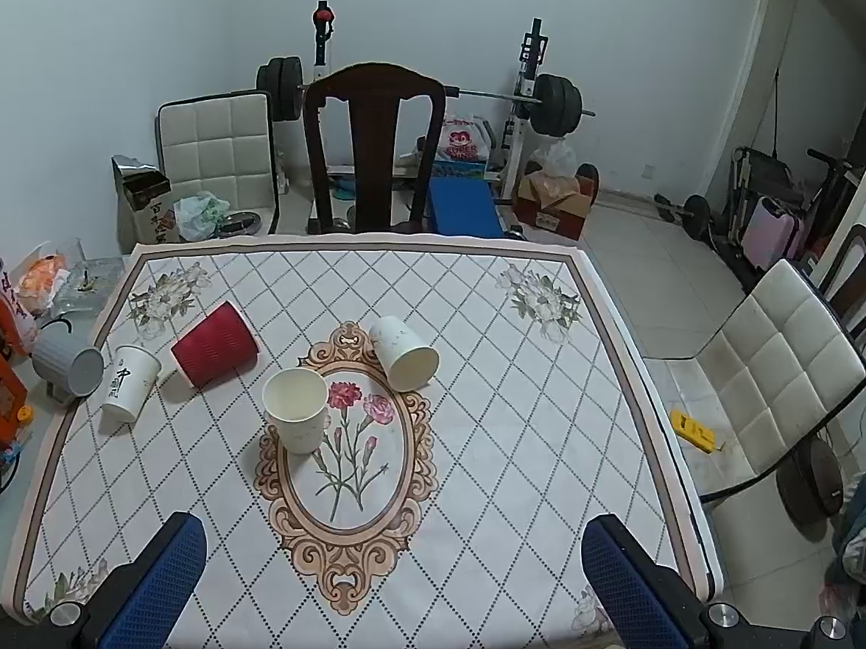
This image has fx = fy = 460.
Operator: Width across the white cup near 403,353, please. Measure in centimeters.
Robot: Just about 6.3 centimeters.
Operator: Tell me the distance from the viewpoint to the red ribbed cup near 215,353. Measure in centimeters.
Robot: 57.4 centimeters.
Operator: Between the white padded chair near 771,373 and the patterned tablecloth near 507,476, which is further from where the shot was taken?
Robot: Farther: the white padded chair
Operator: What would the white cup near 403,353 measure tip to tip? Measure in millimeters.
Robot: 109 millimeters or so.
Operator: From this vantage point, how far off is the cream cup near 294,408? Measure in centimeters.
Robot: Depth: 49.6 centimeters.
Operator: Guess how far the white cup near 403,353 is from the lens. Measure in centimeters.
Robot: Approximately 57.0 centimeters.
